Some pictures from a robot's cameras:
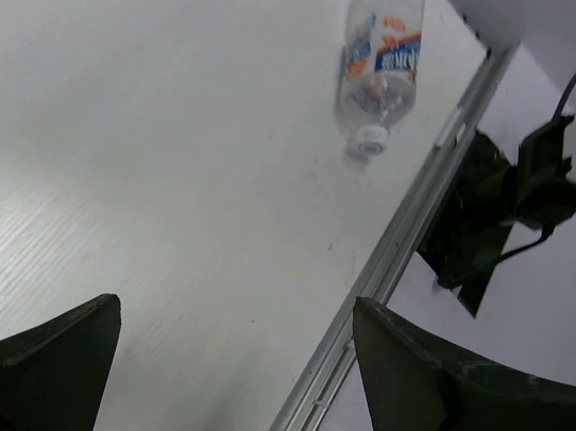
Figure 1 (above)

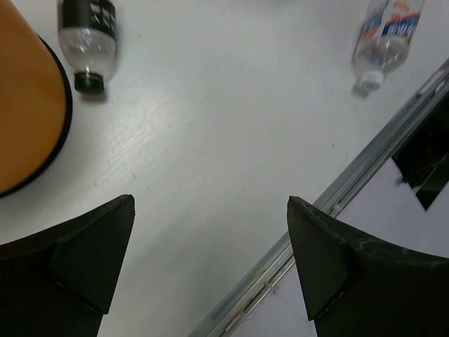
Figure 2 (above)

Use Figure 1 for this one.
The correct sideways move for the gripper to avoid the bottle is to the left.
